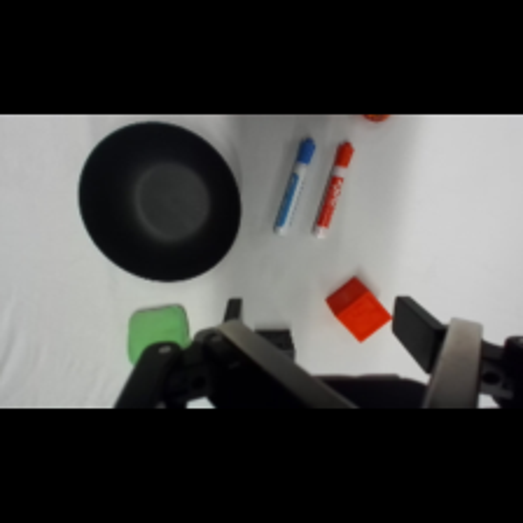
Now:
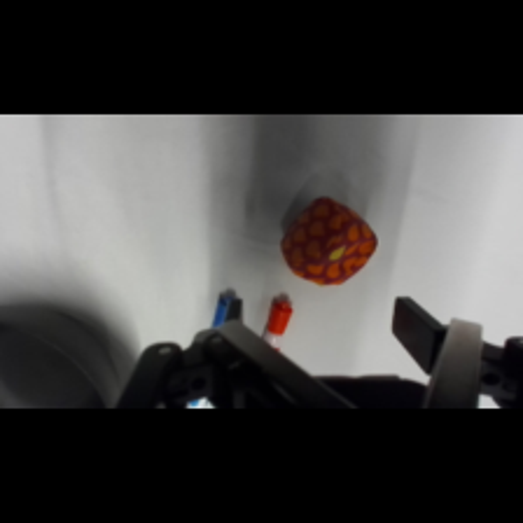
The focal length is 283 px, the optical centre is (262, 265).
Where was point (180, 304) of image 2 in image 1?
[271, 147]
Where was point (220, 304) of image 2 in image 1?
[301, 144]
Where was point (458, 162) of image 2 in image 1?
out of view
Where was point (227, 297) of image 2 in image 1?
[305, 140]
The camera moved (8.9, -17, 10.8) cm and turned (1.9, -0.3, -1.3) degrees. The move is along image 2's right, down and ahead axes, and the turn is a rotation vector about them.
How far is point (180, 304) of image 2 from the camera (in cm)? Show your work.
Match in image 1: (271, 147)
Lens distortion: small
Without the rotation = (271, 147) rotated by (-1.9, 0.3, 1.3) degrees = (275, 158)
Shift in y = 158 - 304 = -146 px
Pixels from centre = 158 - 265 = -107 px
Depth = (focal length * move down - pixels from centre * move ahead) / shift = (283 * (-17) - (-107) * 10.8) / (-146) = (-4811 - (-1155.6)) / (-146) = -3655.4 / (-146) = 25.0 cm
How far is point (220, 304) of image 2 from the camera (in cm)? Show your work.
Match in image 1: (301, 144)
Lens distortion: small
Without the rotation = (301, 144) rotated by (-1.9, 0.3, 1.3) degrees = (305, 156)
Shift in y = 156 - 304 = -148 px
Pixels from centre = 156 - 265 = -109 px
Depth = (focal length * move down - pixels from centre * move ahead) / shift = (283 * (-17) - (-109) * 10.8) / (-148) = (-4811 - (-1177.2)) / (-148) = -3633.8 / (-148) = 24.6 cm
